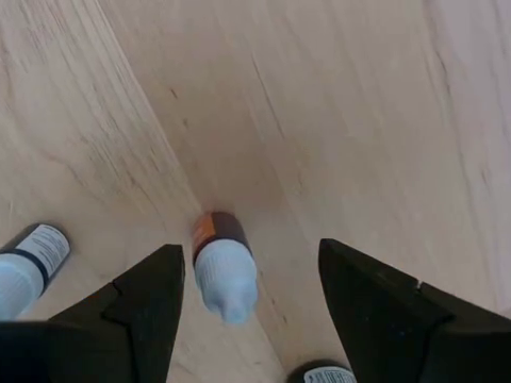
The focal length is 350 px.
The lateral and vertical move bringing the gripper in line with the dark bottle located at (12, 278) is 7.2 centimeters to the left and 0.4 centimeters down.
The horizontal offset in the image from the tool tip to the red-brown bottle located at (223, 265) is 1.0 centimeters to the left.
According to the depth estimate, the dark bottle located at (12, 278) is 10.2 centimeters from the camera.
